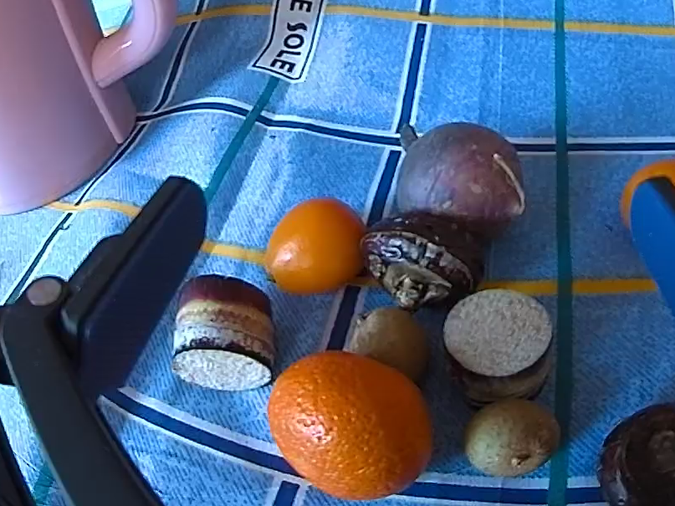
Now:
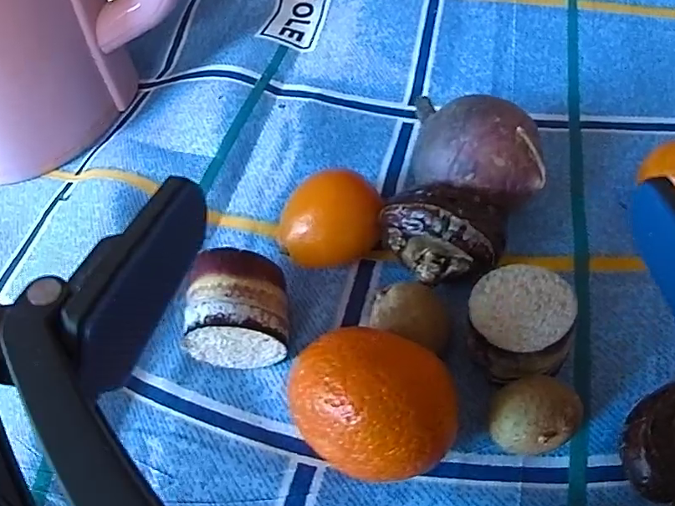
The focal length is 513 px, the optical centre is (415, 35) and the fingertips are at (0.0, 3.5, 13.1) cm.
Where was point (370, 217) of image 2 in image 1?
[353, 244]
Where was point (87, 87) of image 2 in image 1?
[85, 120]
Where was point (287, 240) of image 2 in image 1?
[272, 267]
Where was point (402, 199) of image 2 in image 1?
[381, 227]
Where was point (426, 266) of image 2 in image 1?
[405, 292]
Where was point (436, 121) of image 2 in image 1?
[415, 150]
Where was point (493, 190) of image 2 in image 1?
[470, 217]
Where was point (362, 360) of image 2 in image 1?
[334, 383]
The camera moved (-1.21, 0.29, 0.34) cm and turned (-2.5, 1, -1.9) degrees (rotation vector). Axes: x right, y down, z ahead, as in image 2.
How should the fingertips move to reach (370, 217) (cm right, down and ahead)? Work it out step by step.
Match in image 1: (353, 244)
Lens distortion: too large to triangulate
Depth ≈ 16.8 cm
Right of the camera ≈ -1.5 cm
Down from the camera ≈ 6.2 cm
Offset = (right, down, depth) - fingertips = (-1.5, 6.2, 16.8) - (0.0, 3.5, 13.1) = (-1.5, 2.7, 3.7) cm
Between the fingers? no
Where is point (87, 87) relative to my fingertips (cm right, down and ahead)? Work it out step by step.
Match in image 1: (85, 120)
Lens distortion: too large to triangulate
Depth ≈ 22.4 cm
Right of the camera ≈ -16.9 cm
Down from the camera ≈ 2.7 cm
Offset = (right, down, depth) - fingertips = (-16.9, 2.7, 22.4) - (0.0, 3.5, 13.1) = (-16.9, -0.8, 9.3) cm
Between the fingers? no
